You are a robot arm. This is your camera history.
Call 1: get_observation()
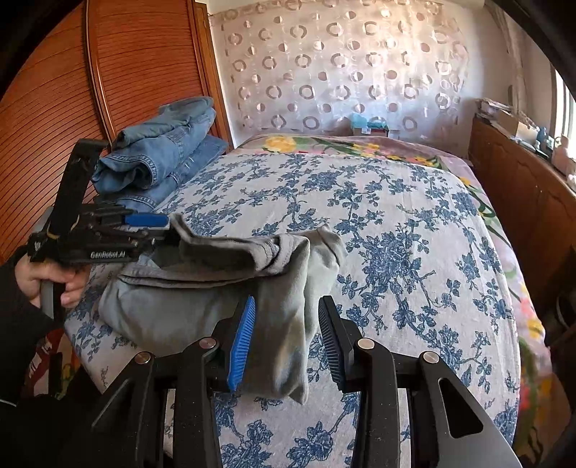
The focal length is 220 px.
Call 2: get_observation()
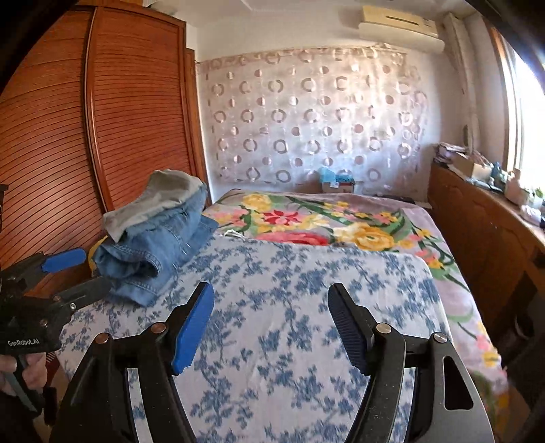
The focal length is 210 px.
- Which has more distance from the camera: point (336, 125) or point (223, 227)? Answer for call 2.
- That's point (336, 125).
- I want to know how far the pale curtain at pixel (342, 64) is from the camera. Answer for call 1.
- About 1406 millimetres from the camera.
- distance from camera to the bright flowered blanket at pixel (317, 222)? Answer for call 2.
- About 1152 millimetres from the camera.
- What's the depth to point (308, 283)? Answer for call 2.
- About 385 millimetres from the camera.
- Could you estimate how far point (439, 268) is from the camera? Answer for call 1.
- Approximately 185 millimetres.
